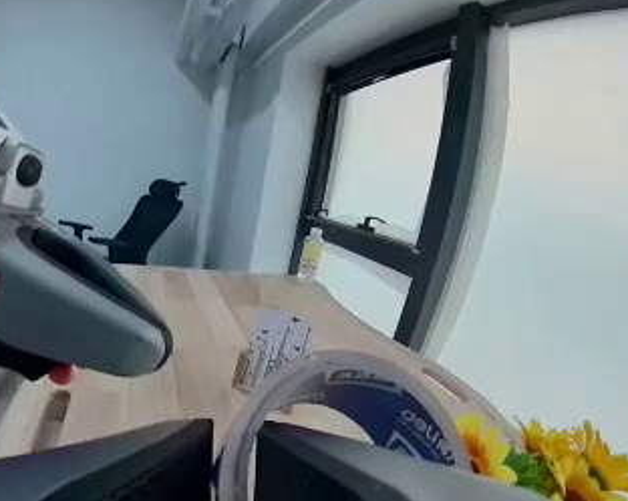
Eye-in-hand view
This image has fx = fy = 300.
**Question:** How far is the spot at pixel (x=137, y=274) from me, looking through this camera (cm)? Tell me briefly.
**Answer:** Around 78.0 centimeters.

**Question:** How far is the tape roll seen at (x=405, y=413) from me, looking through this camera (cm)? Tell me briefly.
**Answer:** Around 12.5 centimeters.

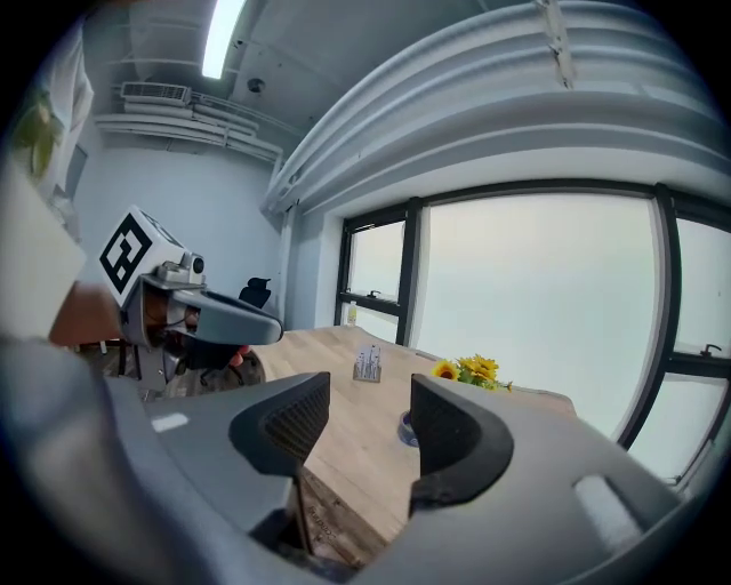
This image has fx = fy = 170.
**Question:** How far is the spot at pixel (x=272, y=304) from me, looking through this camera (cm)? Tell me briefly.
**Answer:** Around 218.3 centimeters.

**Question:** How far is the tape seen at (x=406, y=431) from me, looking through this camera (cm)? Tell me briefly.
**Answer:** Around 32.1 centimeters.

